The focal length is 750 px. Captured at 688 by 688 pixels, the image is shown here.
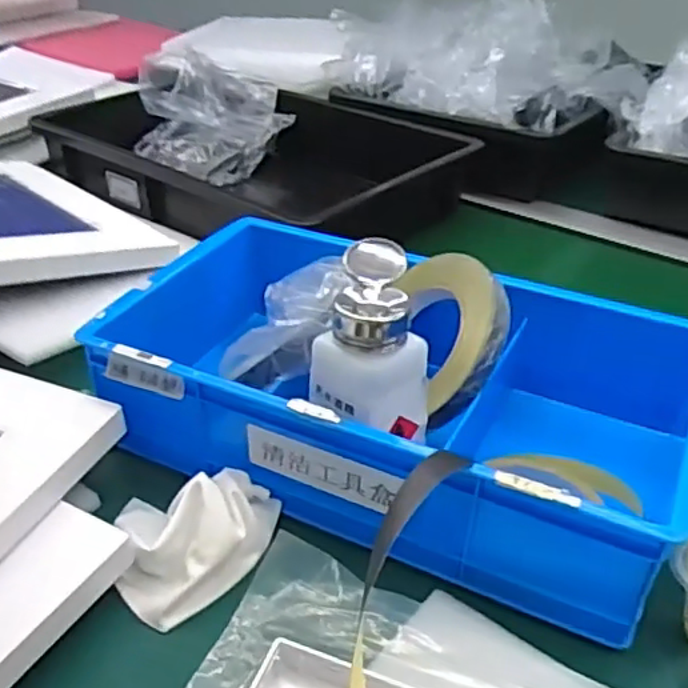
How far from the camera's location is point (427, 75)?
0.871m

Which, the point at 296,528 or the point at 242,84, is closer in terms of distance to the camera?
the point at 296,528

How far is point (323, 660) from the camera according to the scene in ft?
1.092

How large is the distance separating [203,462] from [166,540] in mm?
67

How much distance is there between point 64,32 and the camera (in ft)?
4.523

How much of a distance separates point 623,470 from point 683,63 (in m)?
0.535

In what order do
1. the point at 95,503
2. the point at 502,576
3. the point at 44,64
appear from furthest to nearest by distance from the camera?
the point at 44,64, the point at 95,503, the point at 502,576

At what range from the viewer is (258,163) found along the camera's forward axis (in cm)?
92.7

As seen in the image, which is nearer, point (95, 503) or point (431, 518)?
point (431, 518)

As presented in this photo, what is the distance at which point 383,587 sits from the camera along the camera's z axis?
15.03 inches

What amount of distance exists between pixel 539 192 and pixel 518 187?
0.025 metres

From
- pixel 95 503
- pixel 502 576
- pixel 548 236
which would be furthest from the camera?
pixel 548 236

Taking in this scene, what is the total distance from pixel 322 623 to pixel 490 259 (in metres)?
0.588

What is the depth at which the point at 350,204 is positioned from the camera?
78.0 centimetres

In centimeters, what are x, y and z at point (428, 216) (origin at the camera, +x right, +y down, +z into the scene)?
(8.9, -13.5, 82.6)

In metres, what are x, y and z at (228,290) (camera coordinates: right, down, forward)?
(-0.089, -0.041, 0.576)

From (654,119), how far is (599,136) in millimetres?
54

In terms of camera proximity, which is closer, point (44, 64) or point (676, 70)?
point (676, 70)

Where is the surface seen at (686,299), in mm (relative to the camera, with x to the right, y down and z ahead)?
(384, -48, 879)

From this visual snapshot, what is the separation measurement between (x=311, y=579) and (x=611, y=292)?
2.074 ft

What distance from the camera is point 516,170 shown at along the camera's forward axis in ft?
2.731

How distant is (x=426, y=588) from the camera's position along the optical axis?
1.272ft

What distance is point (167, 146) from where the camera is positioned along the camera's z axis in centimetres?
93.1
